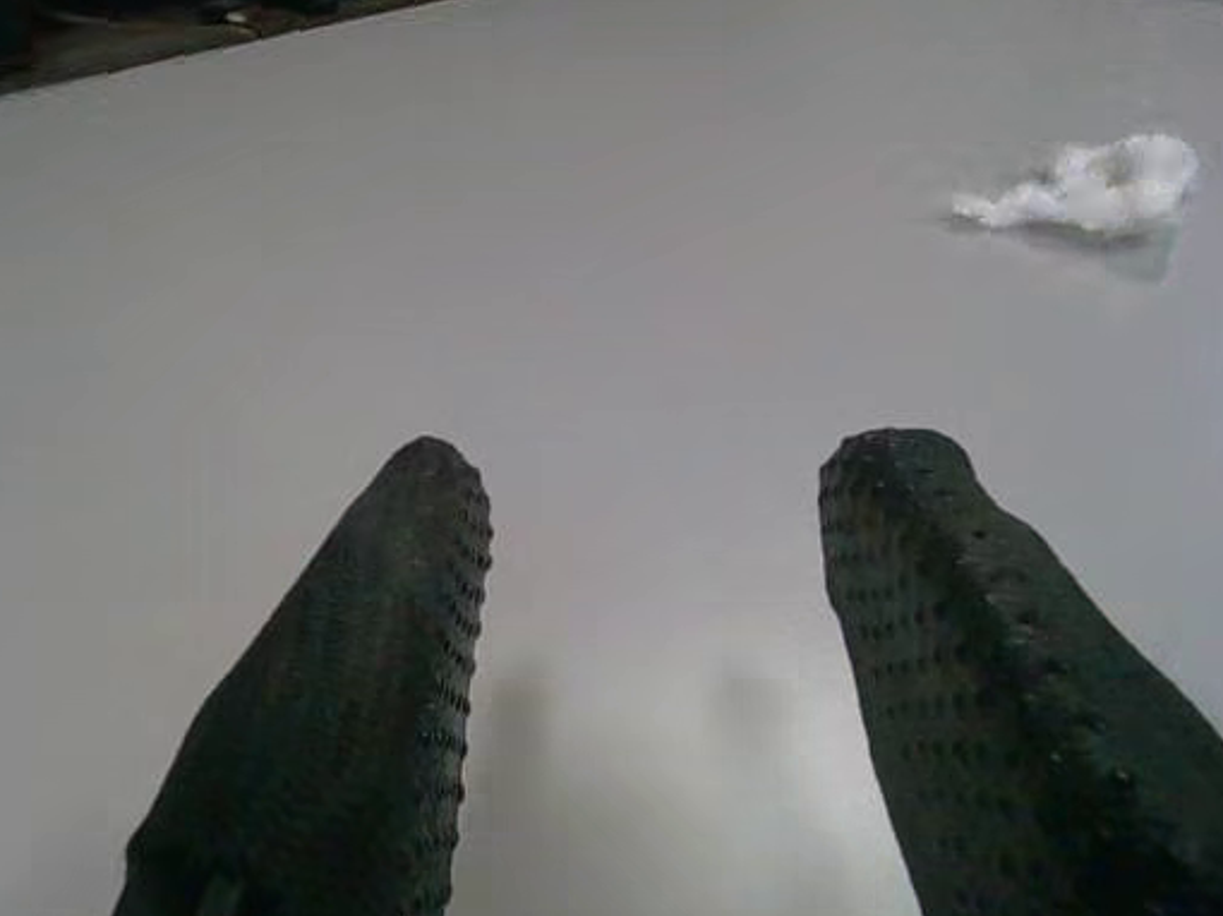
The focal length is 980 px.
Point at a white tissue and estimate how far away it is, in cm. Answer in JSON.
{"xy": [1125, 188], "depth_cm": 36.9}
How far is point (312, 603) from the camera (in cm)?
7.3
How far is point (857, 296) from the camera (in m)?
0.328
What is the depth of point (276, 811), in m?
0.058
